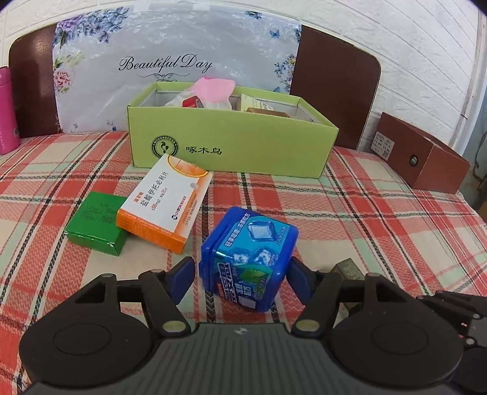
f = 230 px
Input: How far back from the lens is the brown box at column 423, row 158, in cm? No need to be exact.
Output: around 34 cm
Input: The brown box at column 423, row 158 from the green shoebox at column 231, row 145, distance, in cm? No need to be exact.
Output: around 39 cm
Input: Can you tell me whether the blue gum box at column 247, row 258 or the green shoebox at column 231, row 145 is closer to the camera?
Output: the blue gum box
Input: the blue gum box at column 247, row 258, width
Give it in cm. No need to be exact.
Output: around 5 cm
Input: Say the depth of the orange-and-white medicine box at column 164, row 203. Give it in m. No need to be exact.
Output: around 0.20 m
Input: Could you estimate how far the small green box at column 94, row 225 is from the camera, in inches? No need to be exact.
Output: around 7 in
